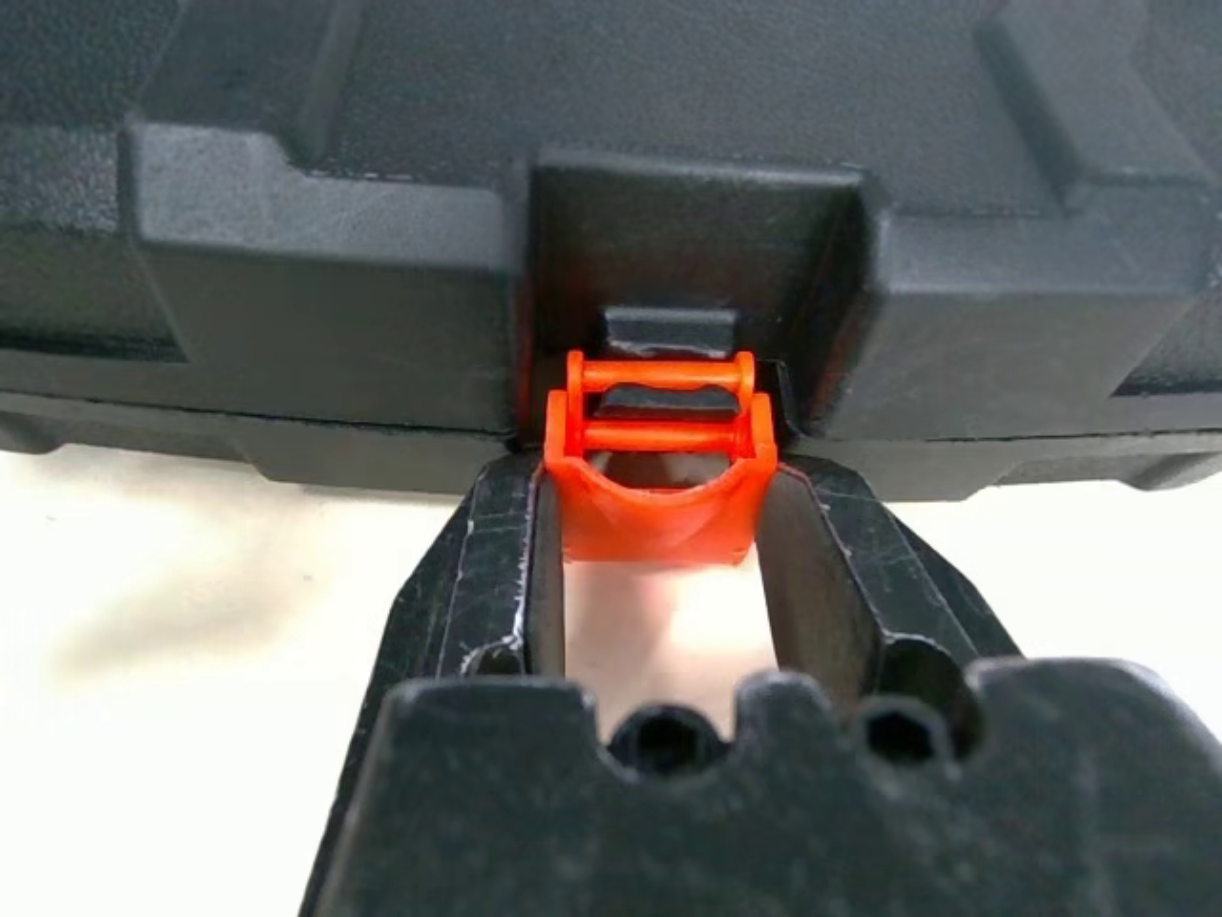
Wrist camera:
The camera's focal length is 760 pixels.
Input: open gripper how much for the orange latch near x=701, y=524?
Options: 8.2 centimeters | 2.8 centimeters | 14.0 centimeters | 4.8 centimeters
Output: 2.8 centimeters
